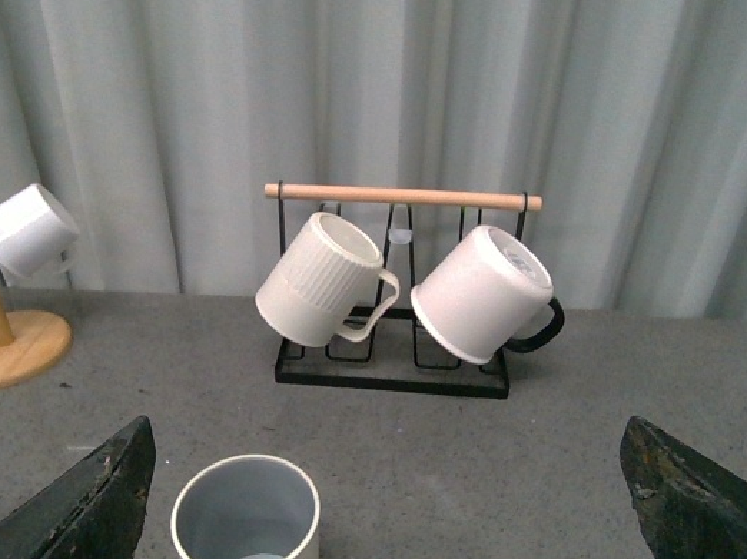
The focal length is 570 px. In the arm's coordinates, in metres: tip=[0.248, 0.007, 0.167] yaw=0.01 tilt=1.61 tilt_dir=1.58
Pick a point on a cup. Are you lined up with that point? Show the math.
Cup: pixel (246, 543)
Spot straight below the gripper: below the picture
Offset right in the picture ≈ -0.072 m
Offset up in the picture ≈ 0.188 m
Picture right, in the arm's axes = (cos(yaw), sin(yaw)) = (cos(0.01), sin(0.01)) = (1.000, 0.010)
Picture up, in the arm's axes = (-sin(yaw), cos(yaw)) = (-0.010, 1.000)
Move = offset right · picture right + offset up · picture up = -0.072 · (1.000, 0.010) + 0.188 · (-0.010, 1.000) = (-0.074, 0.187) m
New position = tip + move = (0.248, 0.007) + (-0.074, 0.187) = (0.174, 0.194) m
Distance to move = √((-0.074)² + 0.187²) = 0.201 m
Lined up (within 0.02 m)? 0.201 ≥ 0.02, so no
